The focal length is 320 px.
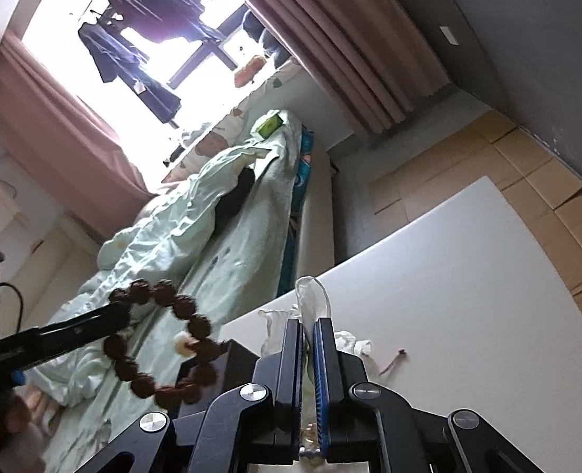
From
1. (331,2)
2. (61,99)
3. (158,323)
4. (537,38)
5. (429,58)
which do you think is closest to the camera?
(537,38)

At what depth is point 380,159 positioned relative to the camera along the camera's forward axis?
4.913 feet

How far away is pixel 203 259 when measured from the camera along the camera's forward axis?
811 millimetres

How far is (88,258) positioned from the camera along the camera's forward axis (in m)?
2.231

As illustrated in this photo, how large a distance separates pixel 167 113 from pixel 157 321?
1.810 m

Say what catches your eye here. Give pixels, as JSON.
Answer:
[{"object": "bright window", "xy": [153, 17]}, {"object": "bracelet", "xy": [166, 347]}]

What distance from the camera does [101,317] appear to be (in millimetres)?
177

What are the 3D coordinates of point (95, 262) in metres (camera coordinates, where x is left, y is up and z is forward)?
(1.570, -0.197, 2.250)

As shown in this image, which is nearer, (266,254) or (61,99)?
(266,254)

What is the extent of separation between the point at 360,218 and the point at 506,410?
1.156 m

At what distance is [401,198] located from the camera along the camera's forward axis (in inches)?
45.73

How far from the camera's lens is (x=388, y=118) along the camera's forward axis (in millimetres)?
1498

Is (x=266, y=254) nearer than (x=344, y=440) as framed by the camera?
No

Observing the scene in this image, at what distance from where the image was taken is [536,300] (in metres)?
0.176

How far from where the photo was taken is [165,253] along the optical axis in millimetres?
854

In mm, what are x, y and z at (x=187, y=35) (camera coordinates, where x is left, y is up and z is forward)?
(693, 1322, 1755)

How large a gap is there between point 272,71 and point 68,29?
6.177ft

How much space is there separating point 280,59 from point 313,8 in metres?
0.399
